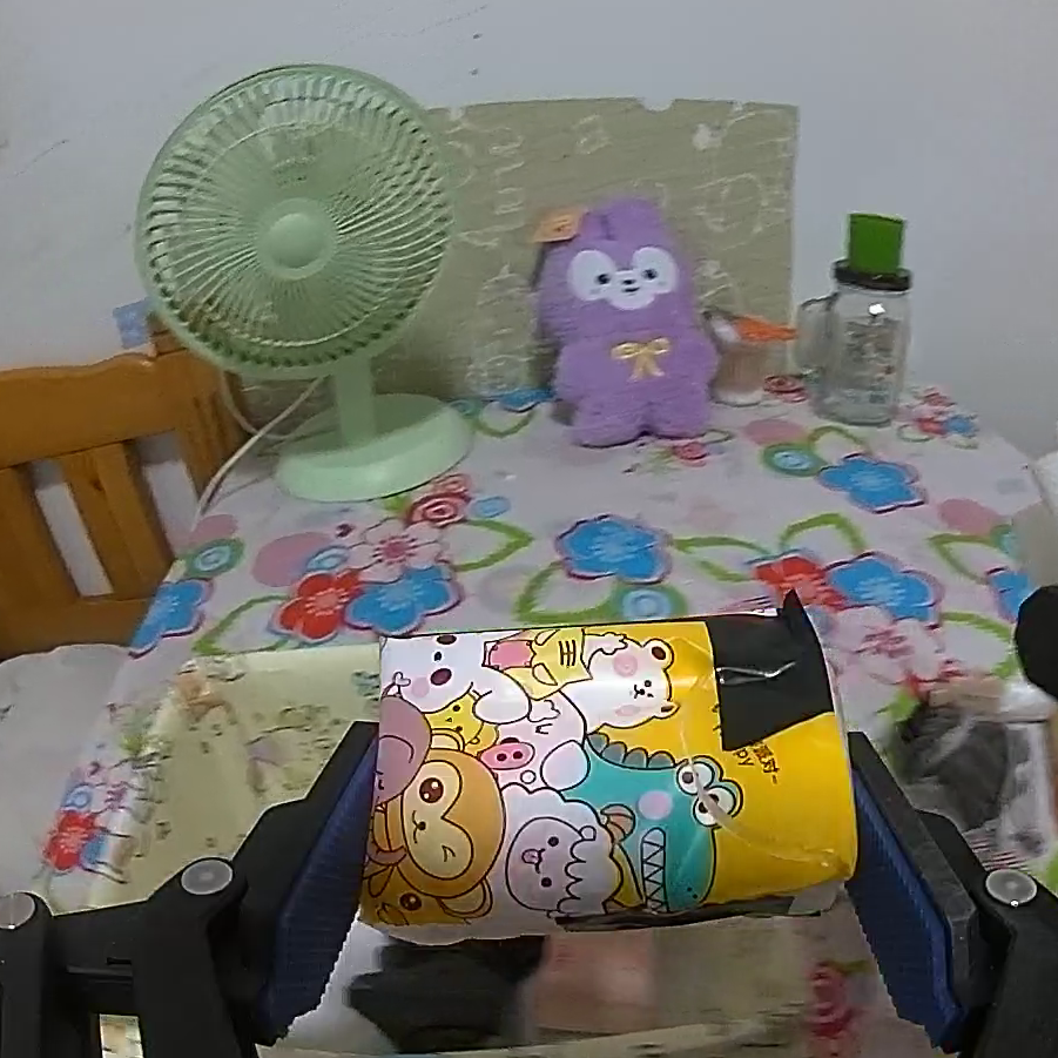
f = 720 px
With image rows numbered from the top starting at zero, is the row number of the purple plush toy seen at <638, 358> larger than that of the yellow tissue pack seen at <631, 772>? No.
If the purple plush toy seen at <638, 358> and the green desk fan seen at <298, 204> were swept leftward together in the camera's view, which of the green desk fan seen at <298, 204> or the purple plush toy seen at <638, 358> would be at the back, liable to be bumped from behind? The purple plush toy.
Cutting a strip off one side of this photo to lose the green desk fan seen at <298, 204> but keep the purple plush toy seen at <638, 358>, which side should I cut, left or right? Left.
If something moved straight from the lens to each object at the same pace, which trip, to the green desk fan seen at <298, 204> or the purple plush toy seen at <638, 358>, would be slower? The purple plush toy.
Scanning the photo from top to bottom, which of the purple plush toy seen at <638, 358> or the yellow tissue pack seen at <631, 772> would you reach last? The yellow tissue pack.
